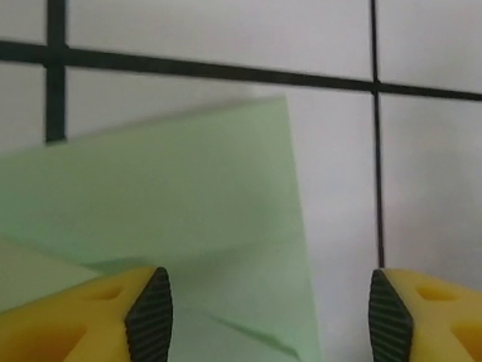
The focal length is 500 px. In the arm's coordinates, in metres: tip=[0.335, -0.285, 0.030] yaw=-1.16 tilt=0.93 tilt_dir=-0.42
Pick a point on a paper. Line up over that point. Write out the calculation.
Paper: at (191, 194)
Going straight down, the gripper lands at: (201, 273)
Error right in the picture: about -0.003 m
Error up in the picture: about 0.016 m
Picture right, in the arm's axes = (cos(yaw), sin(yaw)) = (cos(-1.16), sin(-1.16)) = (0.399, -0.917)
Picture up, in the arm's axes = (-sin(yaw), cos(yaw)) = (0.917, 0.399)
Move = error right * picture right + error up * picture up = -0.003 * (0.399, -0.917) + 0.016 * (0.917, 0.399) = (0.013, 0.009) m
Target = tip + move = (0.335, -0.285) + (0.013, 0.009) = (0.348, -0.276) m
Distance to move = sqrt(0.013^2 + 0.009^2) = 0.016 m
Lined up before the move (within 0.02 m)? 0.016 < 0.02, so yes
